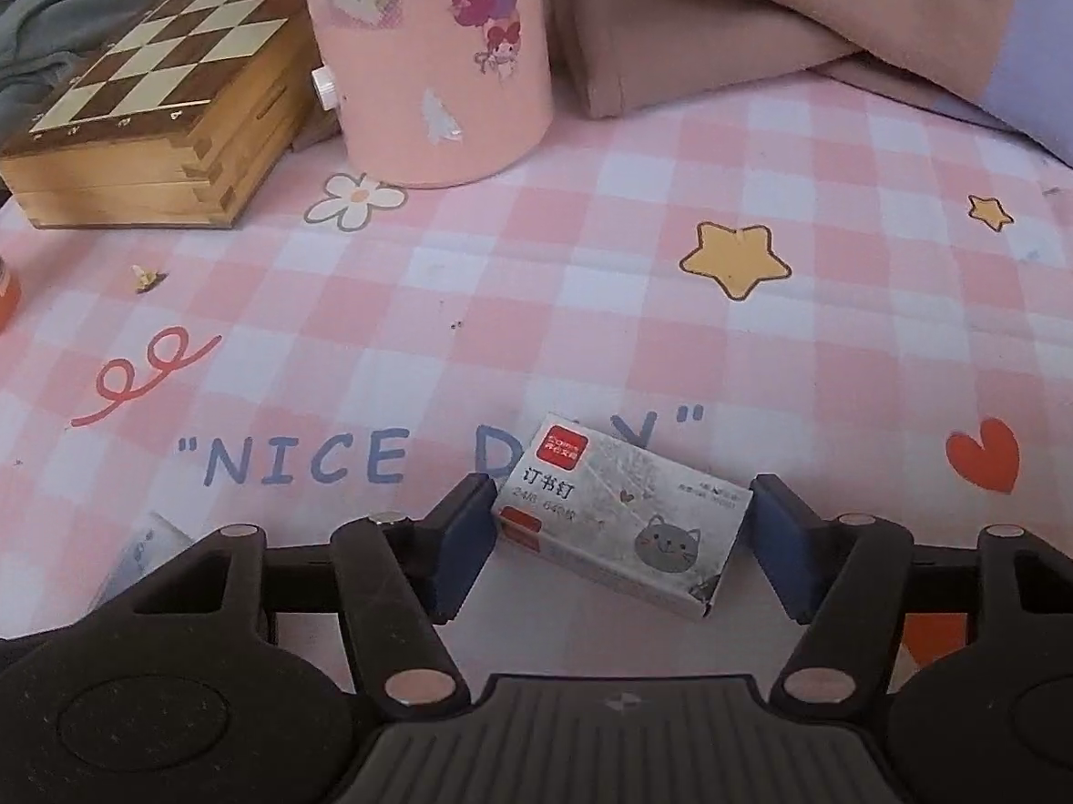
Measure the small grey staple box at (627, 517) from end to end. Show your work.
True size ≈ 5.2 cm
Endpoints: (509, 473), (729, 556)
Size in the image = √((729 - 509)² + (556 - 473)²) = 235 px
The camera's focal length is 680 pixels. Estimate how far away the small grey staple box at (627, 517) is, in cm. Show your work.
Depth = focal length × true size / size in the image = 680 × 5.2 / 235 = 15.0 cm
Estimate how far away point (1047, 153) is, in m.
0.260
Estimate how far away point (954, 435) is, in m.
0.175
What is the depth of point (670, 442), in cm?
17.6
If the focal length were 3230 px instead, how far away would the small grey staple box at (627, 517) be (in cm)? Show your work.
Depth = focal length × true size / size in the image = 3230 × 5.2 / 235 = 71.5 cm
